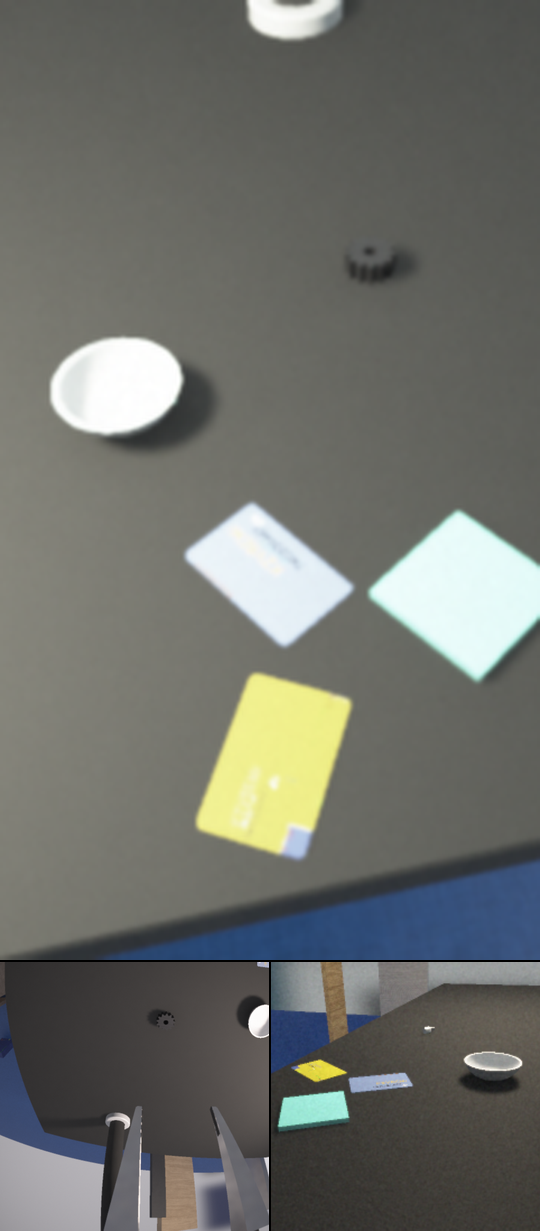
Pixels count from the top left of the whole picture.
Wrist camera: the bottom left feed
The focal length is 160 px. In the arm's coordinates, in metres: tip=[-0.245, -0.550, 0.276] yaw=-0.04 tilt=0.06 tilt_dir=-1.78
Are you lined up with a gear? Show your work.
Gear: pixel (166, 1024)
Spot straight below the gripper: (163, 1017)
Offset right in the picture: about 0.005 m
Offset up in the picture: about -0.008 m
Picture right, in the arm's axes = (cos(yaw), sin(yaw)) = (cos(-0.04), sin(-0.04)) = (0.999, -0.040)
Picture up, in the arm's axes = (-sin(yaw), cos(yaw)) = (0.040, 0.999)
Move = offset right * picture right + offset up * picture up = 0.005 * (0.999, -0.040) + (-0.008) * (0.040, 0.999) = (0.005, -0.008) m
Goal = tip + move = (-0.245, -0.550) + (0.005, -0.008) = (-0.240, -0.558) m
Length of the move = sqrt(0.005^2 + (-0.008)^2) = 0.009 m
Lined up (within 0.02 m)? 0.009 < 0.02, so yes
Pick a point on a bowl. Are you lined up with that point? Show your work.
Bowl: pixel (262, 1020)
Spot straight below the gripper: (163, 1017)
Offset right in the picture: about 0.232 m
Offset up in the picture: about 0.031 m
Picture right, in the arm's axes = (cos(yaw), sin(yaw)) = (cos(-0.04), sin(-0.04)) = (0.999, -0.040)
Picture up, in the arm's axes = (-sin(yaw), cos(yaw)) = (0.040, 0.999)
Move = offset right * picture right + offset up * picture up = 0.232 * (0.999, -0.040) + 0.031 * (0.040, 0.999) = (0.233, 0.022) m
Goal = tip + move = (-0.245, -0.550) + (0.233, 0.022) = (-0.012, -0.528) m
Length of the move = sqrt(0.233^2 + 0.022^2) = 0.234 m
Lined up (within 0.02 m)? 0.234 >= 0.02, so no
